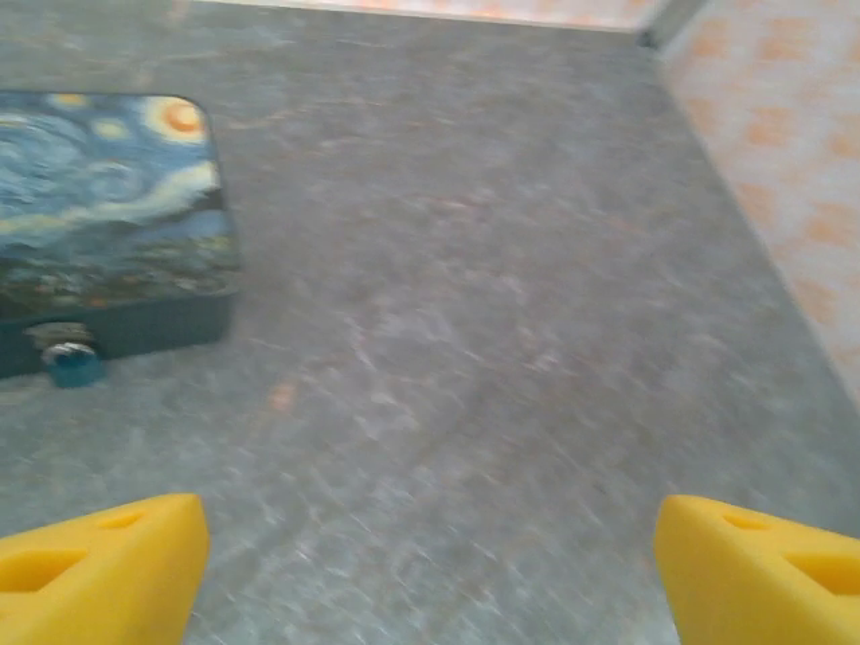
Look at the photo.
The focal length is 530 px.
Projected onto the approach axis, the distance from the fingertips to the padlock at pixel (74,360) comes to 16.3 cm.
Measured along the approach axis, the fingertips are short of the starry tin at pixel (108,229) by 18.1 cm.
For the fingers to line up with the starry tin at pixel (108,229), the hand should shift 15.9 cm left.
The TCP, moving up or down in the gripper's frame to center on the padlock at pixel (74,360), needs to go 6.3 cm down.
